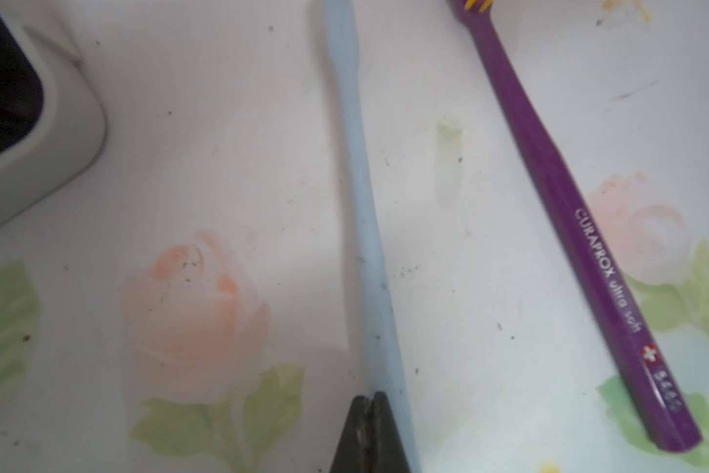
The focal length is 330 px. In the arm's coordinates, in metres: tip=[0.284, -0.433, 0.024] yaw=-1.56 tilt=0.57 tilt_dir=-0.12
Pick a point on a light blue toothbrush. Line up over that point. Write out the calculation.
Light blue toothbrush: at (380, 340)
Spot straight below the gripper: (369, 396)
Offset right in the picture ≈ 0.004 m
Offset up in the picture ≈ 0.018 m
Picture right, in the arm's axes = (cos(yaw), sin(yaw)) = (cos(-1.56), sin(-1.56)) = (0.011, -1.000)
Picture up, in the arm's axes = (-sin(yaw), cos(yaw)) = (1.000, 0.011)
Move = offset right × picture right + offset up × picture up = 0.004 × (0.011, -1.000) + 0.018 × (1.000, 0.011) = (0.018, -0.004) m
New position = tip + move = (0.284, -0.433) + (0.018, -0.004) = (0.302, -0.437) m
Length of the move = √(0.018² + (-0.004)²) = 0.018 m
Lined up already (within 0.02 m)? 0.018 < 0.02, so yes
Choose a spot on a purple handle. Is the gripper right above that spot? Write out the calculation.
Purple handle: at (673, 431)
Spot straight below the gripper: (369, 396)
Offset right in the picture ≈ 0.100 m
Offset up in the picture ≈ -0.011 m
Picture right, in the arm's axes = (cos(yaw), sin(yaw)) = (cos(-1.56), sin(-1.56)) = (0.011, -1.000)
Picture up, in the arm's axes = (-sin(yaw), cos(yaw)) = (1.000, 0.011)
Move = offset right × picture right + offset up × picture up = 0.100 × (0.011, -1.000) + (-0.011) × (1.000, 0.011) = (-0.010, -0.100) m
New position = tip + move = (0.284, -0.433) + (-0.010, -0.100) = (0.274, -0.533) m
Length of the move = √((-0.010)² + (-0.100)²) = 0.100 m
Lined up (within 0.02 m)? 0.100 ≥ 0.02, so no
